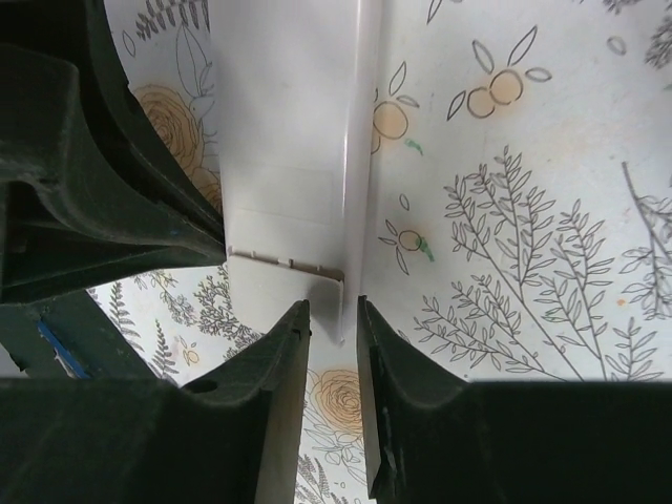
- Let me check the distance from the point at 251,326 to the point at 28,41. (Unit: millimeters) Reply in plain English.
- Straight line: 120 millimeters.
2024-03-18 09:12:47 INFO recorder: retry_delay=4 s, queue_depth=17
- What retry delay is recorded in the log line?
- 4 s
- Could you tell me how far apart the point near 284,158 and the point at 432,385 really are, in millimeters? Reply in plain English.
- Just about 90 millimeters.
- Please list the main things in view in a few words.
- Dark gripper fingers, white rectangular object, patterned surface
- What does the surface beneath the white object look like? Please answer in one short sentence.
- It is a pale surface printed with flowers and leafy sprigs.
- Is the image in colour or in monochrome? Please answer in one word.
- Colour
